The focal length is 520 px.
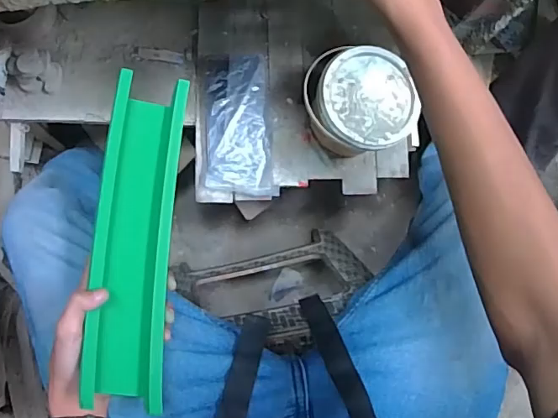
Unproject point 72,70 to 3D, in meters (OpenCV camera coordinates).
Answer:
(-0.294, -0.192, 0.676)

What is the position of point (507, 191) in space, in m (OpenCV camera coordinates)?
(0.134, -0.007, 0.284)

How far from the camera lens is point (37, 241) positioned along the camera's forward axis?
0.47 m

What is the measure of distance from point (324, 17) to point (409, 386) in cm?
54.1

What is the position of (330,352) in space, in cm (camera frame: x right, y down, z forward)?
(5.0, 13.9, 48.4)

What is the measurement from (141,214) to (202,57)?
323 mm

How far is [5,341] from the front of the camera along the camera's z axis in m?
0.83

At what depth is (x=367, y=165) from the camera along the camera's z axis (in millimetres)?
728

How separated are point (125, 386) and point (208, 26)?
20.34 inches

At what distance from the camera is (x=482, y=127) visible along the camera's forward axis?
29.4 cm

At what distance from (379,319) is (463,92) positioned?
0.897 feet

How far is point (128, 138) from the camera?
1.482 feet

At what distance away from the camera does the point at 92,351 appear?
1.260 feet

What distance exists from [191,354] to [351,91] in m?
0.35

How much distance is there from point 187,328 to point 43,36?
48.9 centimetres

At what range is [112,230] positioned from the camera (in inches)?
17.25

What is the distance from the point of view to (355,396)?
44.2 cm

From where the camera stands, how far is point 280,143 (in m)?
0.70
